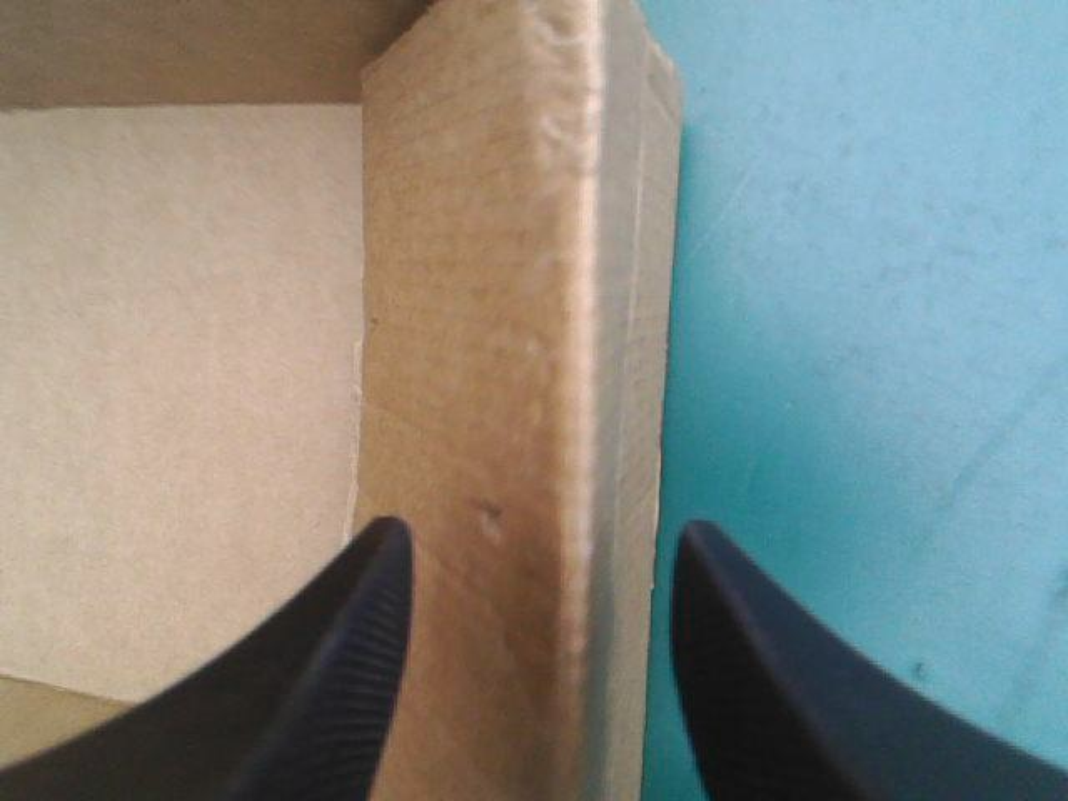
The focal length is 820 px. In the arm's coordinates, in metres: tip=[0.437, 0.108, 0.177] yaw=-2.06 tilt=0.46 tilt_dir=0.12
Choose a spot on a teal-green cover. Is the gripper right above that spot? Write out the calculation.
Teal-green cover: at (865, 416)
Going straight down, the gripper lands at: (633, 492)
Offset right in the picture: about 0.054 m
Offset up in the picture: about 0.022 m
Picture right, in the arm's axes = (cos(yaw), sin(yaw)) = (cos(-2.06), sin(-2.06)) = (-0.470, -0.883)
Picture up, in the arm's axes = (-sin(yaw), cos(yaw)) = (0.883, -0.470)
Move = offset right * picture right + offset up * picture up = 0.054 * (-0.470, -0.883) + 0.022 * (0.883, -0.470) = (-0.006, -0.058) m
New position = tip + move = (0.437, 0.108) + (-0.006, -0.058) = (0.431, 0.050) m
Length of the move = sqrt((-0.006)^2 + (-0.058)^2) = 0.058 m
Lined up (within 0.02 m)? 0.058 >= 0.02, so no
